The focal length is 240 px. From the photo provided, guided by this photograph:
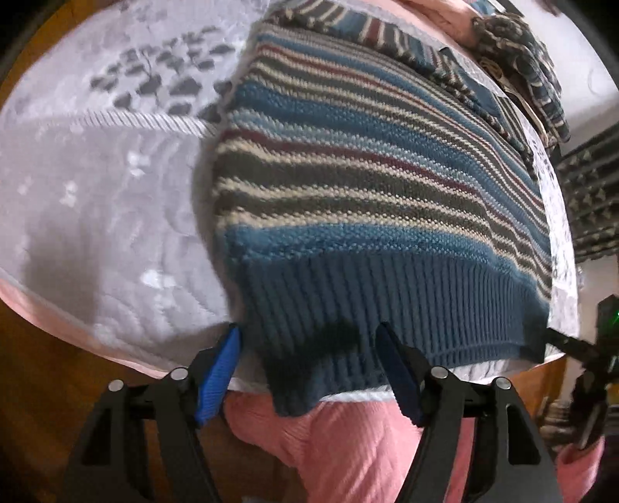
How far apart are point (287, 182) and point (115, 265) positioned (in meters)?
0.109

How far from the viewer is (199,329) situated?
4.16 inches

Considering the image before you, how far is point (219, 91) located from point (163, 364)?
0.612 feet

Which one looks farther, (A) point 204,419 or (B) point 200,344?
(B) point 200,344

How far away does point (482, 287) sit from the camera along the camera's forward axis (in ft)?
0.526

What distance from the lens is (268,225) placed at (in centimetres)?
12.0

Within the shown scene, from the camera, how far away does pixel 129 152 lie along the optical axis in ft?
0.364

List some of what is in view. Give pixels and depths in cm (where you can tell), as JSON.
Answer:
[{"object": "striped sweater", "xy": [368, 201], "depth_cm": 14.0}, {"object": "bed", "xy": [97, 201]}]

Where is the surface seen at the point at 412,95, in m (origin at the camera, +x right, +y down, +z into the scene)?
(0.110, -0.178, 0.187)

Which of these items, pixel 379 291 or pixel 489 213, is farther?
pixel 489 213

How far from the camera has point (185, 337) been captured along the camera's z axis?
0.103m

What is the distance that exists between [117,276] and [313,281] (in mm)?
108

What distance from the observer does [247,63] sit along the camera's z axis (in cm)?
14.7

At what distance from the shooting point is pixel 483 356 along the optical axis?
0.146 meters

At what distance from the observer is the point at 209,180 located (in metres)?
0.123

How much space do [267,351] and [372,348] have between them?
0.187 feet

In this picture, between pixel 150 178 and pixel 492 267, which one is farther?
pixel 492 267

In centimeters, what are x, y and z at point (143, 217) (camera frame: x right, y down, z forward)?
(-9.3, -2.6, 10.8)
